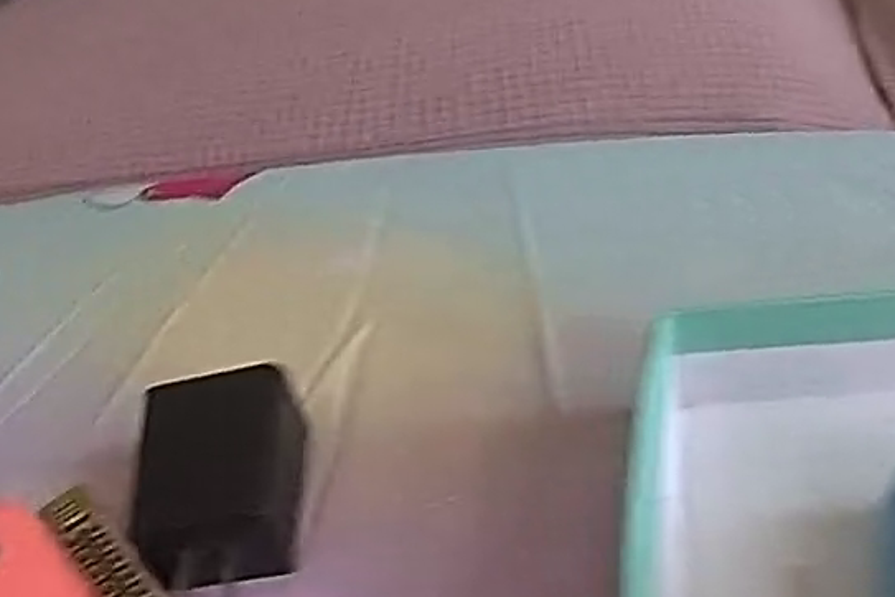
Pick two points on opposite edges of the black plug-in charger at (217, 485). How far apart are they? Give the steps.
True size ≈ 5.8 cm
Edges: (208, 585), (229, 371)
Size in pixels = √((229 − 208)² + (585 − 371)²) = 215 px
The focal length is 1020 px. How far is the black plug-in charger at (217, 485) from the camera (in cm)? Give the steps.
Depth = focal length × true size ÷ size in pixels = 1020 × 5.8 ÷ 215 = 27.5 cm
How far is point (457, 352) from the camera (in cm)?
29.8
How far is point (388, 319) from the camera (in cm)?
31.5
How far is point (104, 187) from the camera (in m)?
0.471
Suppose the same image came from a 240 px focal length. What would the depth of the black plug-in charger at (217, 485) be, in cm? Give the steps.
Depth = focal length × true size ÷ size in pixels = 240 × 5.8 ÷ 215 = 6.5 cm
